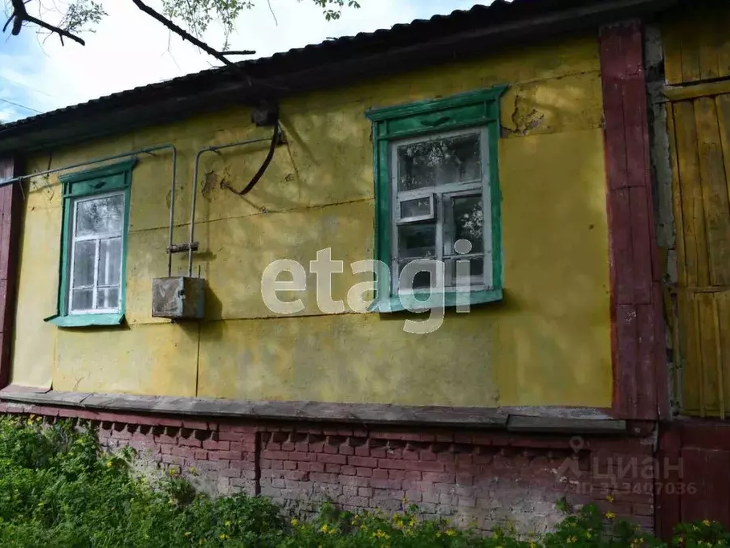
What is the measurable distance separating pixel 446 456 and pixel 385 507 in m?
0.66

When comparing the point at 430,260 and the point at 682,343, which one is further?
the point at 430,260

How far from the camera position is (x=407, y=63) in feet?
16.3

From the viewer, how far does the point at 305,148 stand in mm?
5448

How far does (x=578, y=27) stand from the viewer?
4369 millimetres

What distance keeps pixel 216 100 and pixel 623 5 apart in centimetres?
371

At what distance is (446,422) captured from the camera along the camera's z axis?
4392 mm

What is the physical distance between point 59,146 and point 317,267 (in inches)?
159

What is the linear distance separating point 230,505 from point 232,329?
1.55 m

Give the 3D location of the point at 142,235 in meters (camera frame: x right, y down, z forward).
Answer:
(-2.33, -0.40, 6.25)

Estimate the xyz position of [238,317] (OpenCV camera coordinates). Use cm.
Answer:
(-118, 41, 556)

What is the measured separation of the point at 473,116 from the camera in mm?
4711

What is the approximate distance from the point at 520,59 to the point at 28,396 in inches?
245

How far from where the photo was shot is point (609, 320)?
4102 millimetres

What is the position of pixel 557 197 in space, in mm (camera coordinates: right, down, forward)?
(1416, -563, 4365)

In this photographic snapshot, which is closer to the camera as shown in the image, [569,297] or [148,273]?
[569,297]

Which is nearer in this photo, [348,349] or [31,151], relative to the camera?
[348,349]

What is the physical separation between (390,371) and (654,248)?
214 centimetres

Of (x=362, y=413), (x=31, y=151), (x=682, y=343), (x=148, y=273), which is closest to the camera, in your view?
(x=682, y=343)

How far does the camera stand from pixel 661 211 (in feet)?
13.6

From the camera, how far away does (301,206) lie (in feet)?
17.7

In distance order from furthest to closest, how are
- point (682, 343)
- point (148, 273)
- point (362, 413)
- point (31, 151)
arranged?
point (31, 151) → point (148, 273) → point (362, 413) → point (682, 343)

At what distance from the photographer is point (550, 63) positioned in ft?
14.7
